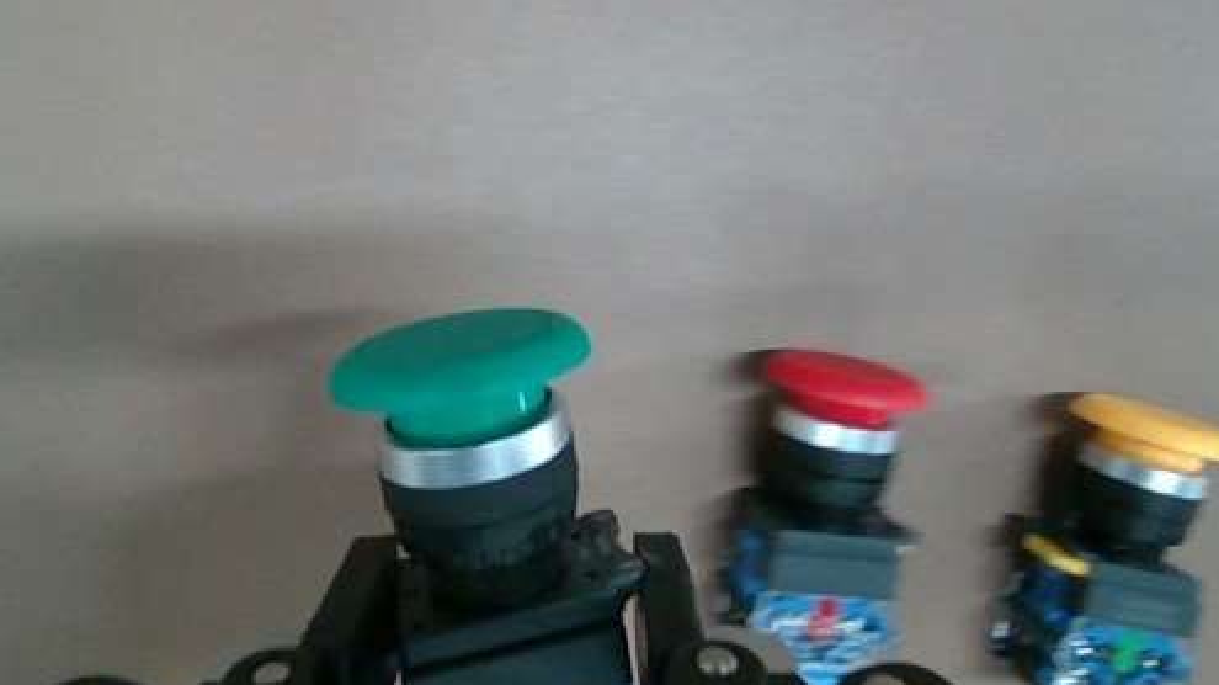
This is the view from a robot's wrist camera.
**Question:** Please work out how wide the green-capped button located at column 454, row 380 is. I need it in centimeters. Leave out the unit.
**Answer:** 3.5

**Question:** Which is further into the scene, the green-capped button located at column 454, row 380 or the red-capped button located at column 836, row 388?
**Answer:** red-capped button

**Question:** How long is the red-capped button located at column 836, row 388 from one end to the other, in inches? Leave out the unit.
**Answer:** 1.5

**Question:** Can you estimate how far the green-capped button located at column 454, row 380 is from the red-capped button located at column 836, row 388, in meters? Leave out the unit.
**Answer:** 0.118

